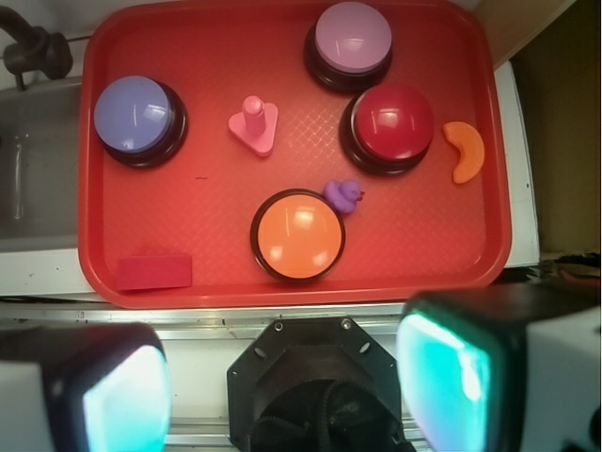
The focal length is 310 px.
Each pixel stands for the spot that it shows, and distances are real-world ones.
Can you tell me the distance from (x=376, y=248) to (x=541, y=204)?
18.9 cm

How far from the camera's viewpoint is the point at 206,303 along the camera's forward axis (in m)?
0.286

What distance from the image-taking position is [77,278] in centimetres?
30.5

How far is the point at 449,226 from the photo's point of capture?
0.304 metres

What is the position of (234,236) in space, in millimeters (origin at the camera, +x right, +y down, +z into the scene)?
(-50, 6, 301)

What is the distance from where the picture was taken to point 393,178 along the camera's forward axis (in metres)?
0.307

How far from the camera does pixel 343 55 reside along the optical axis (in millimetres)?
284

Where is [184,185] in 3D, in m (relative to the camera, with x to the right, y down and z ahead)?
(-0.100, -0.045, 0.305)

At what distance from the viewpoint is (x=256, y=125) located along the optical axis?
287mm

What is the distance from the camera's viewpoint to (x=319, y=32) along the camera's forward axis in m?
0.283

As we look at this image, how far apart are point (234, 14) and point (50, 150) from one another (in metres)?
0.245

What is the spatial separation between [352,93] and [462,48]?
0.134 m

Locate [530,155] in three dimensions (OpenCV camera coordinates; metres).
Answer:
(0.264, -0.080, 0.315)

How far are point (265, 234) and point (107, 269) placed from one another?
0.165m

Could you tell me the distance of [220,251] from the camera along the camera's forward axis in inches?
11.81

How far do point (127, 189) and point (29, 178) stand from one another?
4.80 inches

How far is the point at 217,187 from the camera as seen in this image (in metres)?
0.305

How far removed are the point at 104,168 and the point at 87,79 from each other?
9.3 centimetres
